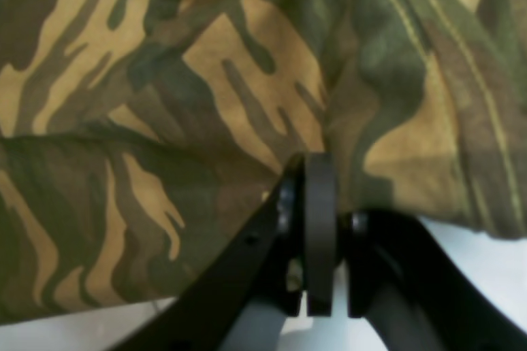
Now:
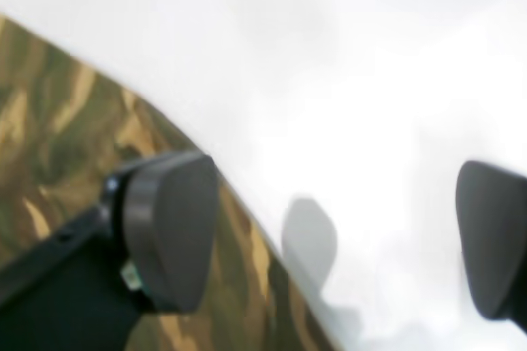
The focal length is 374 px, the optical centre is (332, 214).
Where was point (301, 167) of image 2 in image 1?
out of view
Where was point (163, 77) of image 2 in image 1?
out of view
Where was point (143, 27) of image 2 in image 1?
out of view
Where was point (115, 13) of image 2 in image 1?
out of view
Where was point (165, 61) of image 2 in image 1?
out of view
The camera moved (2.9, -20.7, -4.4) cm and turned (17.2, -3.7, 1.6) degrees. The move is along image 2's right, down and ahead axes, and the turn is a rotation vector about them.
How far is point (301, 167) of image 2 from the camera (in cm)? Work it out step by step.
Match in image 1: out of view, so can't triangulate
Depth by eye ≈ 17.2 cm
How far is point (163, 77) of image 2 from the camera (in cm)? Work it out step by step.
Match in image 1: out of view, so can't triangulate
Depth by eye ≈ 18.8 cm
